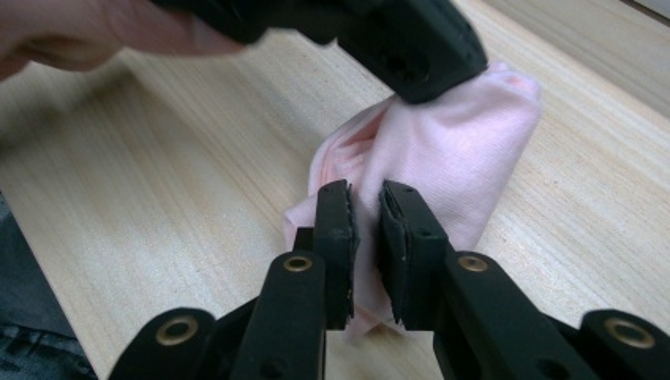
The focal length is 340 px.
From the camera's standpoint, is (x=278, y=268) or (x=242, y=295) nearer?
(x=278, y=268)

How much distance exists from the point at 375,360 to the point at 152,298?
79 mm

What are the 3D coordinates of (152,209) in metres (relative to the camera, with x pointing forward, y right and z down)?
(0.132, -0.070, 0.008)

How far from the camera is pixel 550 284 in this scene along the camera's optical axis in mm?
114

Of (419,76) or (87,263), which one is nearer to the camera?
(419,76)

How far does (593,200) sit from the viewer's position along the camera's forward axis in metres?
0.12

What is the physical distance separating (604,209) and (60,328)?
0.26 m

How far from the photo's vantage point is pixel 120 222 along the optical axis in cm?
13.1

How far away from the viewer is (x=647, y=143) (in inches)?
5.13

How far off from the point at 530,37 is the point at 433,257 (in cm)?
13.3

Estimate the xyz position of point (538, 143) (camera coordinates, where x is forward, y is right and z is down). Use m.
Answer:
(0.133, 0.079, -0.018)

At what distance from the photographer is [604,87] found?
0.460 feet

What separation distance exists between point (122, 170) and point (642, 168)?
0.20 m

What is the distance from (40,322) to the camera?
177 mm

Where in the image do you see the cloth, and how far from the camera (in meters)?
(451, 149), 0.089 meters

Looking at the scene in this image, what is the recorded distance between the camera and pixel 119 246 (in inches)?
5.02

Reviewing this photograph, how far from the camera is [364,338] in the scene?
4.41 inches

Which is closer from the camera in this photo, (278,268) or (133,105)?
(278,268)
